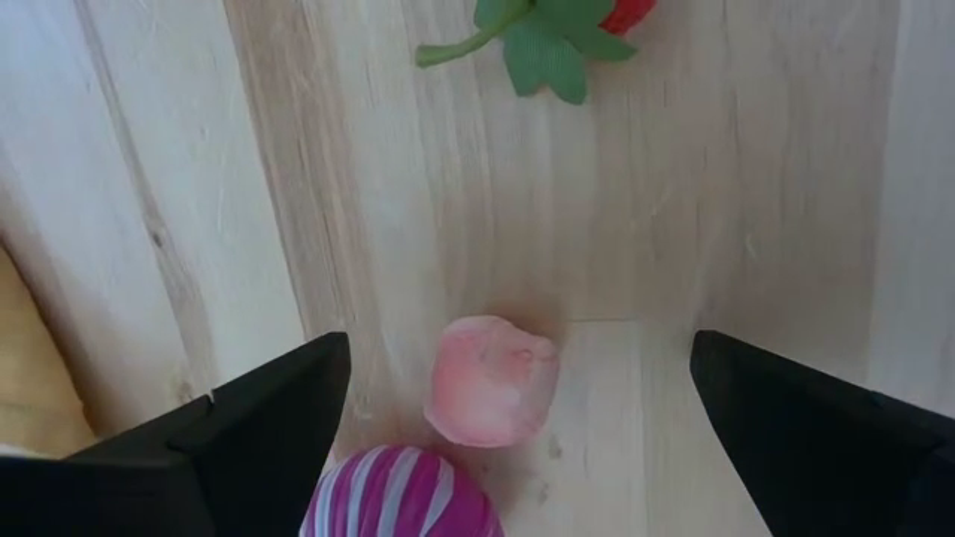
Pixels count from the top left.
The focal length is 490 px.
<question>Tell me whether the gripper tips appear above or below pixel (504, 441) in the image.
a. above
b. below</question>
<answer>a. above</answer>
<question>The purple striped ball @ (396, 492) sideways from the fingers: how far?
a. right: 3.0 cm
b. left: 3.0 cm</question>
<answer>b. left: 3.0 cm</answer>
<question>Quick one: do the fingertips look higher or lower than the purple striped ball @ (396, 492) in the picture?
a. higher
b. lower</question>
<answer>a. higher</answer>
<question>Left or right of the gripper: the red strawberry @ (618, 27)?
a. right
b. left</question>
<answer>a. right</answer>
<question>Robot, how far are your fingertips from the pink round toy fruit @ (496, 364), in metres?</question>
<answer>0.008 m.</answer>
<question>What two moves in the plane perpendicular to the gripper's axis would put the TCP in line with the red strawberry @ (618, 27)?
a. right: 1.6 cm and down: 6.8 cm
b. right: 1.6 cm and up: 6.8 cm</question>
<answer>b. right: 1.6 cm and up: 6.8 cm</answer>
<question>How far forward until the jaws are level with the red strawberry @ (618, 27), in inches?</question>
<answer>0.2 in.</answer>
